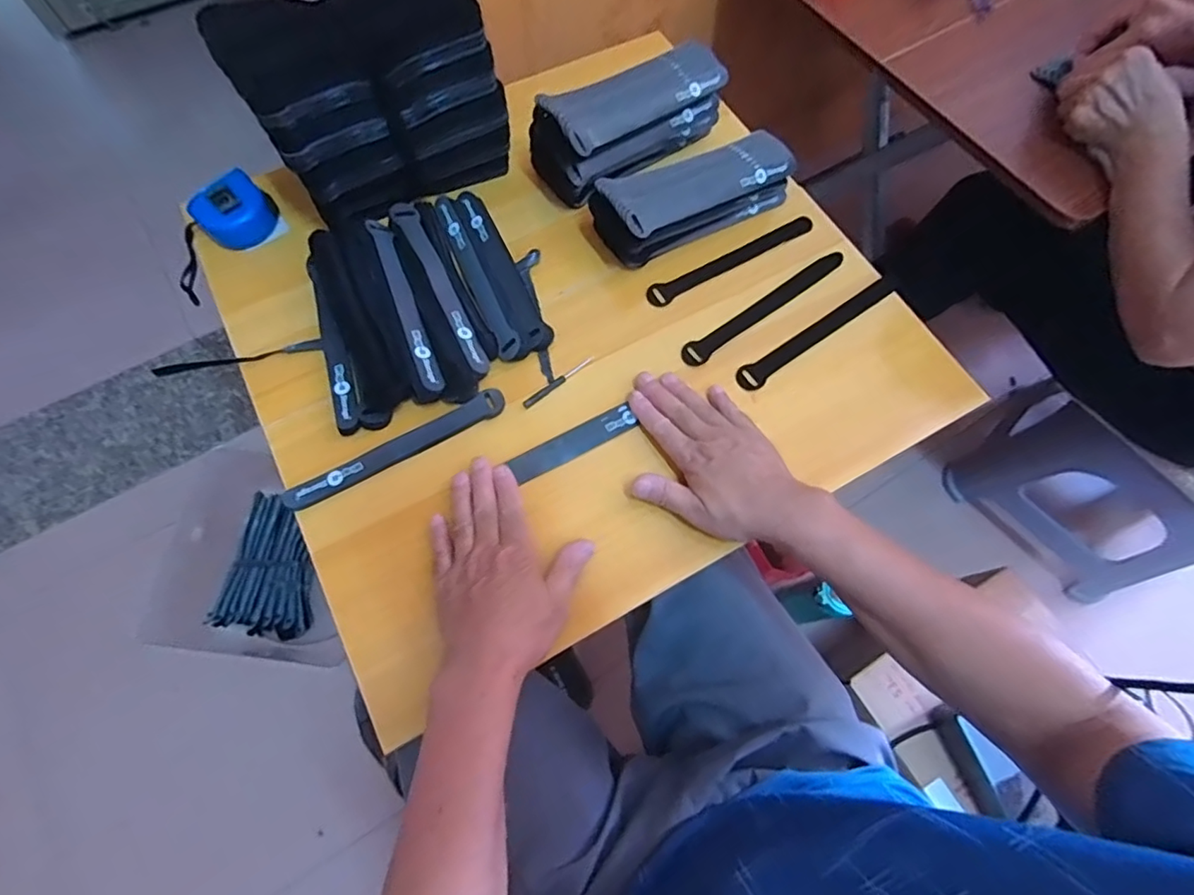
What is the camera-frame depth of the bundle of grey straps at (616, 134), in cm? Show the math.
Opposite edges: (533, 167), (721, 61)
True size across the line of sight ≈ 22.6 cm
Apparent size = √((721 - 533)² + (167 - 61)²) = 216 px
Focal length ≈ 560 px
Distance from the camera = focal length × true size / apparent size = 560 × 22.6 / 216 = 58.6 cm
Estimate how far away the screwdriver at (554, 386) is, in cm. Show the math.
Opposite edges: (523, 406), (591, 356)
True size across the line of sight ≈ 7.9 cm
Apparent size = √((591 - 523)² + (406 - 356)²) = 84 px
Distance from the camera = focal length × true size / apparent size = 560 × 7.9 / 84 = 52.7 cm
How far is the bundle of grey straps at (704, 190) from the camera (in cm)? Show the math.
Opposite edges: (594, 229), (795, 165)
True size across the line of sight ≈ 21.5 cm
Apparent size = √((795 - 594)² + (229 - 165)²) = 211 px
Distance from the camera = focal length × true size / apparent size = 560 × 21.5 / 211 = 57.1 cm
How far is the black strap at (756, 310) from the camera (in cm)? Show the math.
Opposite edges: (682, 361), (843, 257)
True size across the line of sight ≈ 19.1 cm
Apparent size = √((843 - 682)² + (361 - 257)²) = 192 px
Distance from the camera = focal length × true size / apparent size = 560 × 19.1 / 192 = 55.7 cm
